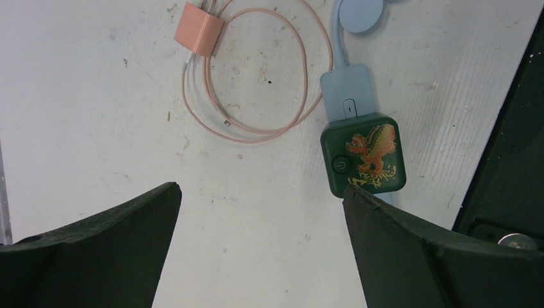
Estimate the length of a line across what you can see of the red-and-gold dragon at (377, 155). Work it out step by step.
Physical size ~ 2.8 cm
Edge pixels: (369, 133), (382, 168)
Size in pixels = sqrt((382 - 369)**2 + (168 - 133)**2) = 37 px
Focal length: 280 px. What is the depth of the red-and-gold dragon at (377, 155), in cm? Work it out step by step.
Distance = focal length * physical size / size in pixels = 280 * 2.8 / 37 = 21.2 cm
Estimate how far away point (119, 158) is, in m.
0.405
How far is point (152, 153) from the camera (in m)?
0.382
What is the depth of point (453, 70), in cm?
24.6
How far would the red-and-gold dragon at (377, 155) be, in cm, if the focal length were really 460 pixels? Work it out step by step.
Distance = focal length * physical size / size in pixels = 460 * 2.8 / 37 = 34.8 cm
